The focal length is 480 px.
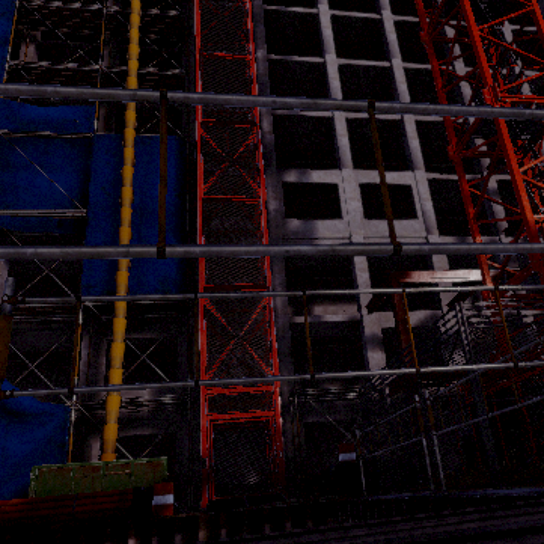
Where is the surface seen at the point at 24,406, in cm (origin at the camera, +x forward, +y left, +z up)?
(1689, 836, -466)

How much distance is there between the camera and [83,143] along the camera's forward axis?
2294 centimetres

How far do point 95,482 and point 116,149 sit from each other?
14342mm

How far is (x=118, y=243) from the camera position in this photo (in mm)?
20478

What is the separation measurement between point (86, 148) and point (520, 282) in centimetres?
1911

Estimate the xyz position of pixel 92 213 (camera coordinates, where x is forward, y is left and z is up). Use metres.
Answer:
(20.99, 7.33, 2.32)

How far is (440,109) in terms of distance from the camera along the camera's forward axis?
154 centimetres

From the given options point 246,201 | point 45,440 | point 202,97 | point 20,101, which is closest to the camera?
point 202,97

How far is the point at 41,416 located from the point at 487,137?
57.0 feet

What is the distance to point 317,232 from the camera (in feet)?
77.9

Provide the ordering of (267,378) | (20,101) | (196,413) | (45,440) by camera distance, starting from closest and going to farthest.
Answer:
1. (267,378)
2. (45,440)
3. (196,413)
4. (20,101)

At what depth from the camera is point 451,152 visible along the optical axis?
15.2 meters

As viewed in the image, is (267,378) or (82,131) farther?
(82,131)

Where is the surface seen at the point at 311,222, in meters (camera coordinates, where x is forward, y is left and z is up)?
(23.96, -2.02, 2.35)

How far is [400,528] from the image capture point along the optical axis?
1631mm

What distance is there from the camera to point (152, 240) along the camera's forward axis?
20.7 m

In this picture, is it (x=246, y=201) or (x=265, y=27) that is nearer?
(x=246, y=201)

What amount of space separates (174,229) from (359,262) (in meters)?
8.65

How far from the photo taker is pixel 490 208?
999 inches

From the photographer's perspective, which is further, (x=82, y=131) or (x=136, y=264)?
(x=82, y=131)

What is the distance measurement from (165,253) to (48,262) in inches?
974

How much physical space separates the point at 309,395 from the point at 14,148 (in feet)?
54.8

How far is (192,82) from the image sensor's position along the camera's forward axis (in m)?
27.0
